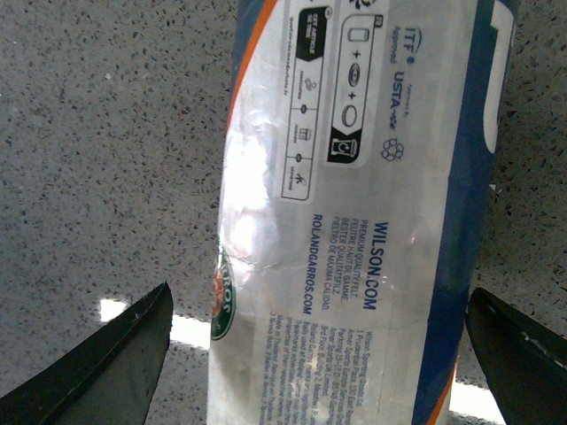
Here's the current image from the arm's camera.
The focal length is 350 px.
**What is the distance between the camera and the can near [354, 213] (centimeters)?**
Its depth is about 7.5 centimeters.

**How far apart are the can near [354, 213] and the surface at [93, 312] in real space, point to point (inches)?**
approx 6.9 inches

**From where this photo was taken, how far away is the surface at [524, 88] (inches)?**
Roughly 4.8 inches.

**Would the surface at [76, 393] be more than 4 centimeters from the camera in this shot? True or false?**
True

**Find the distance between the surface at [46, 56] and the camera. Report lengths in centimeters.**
It's about 18.4 centimeters away.

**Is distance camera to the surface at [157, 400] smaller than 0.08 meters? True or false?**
False

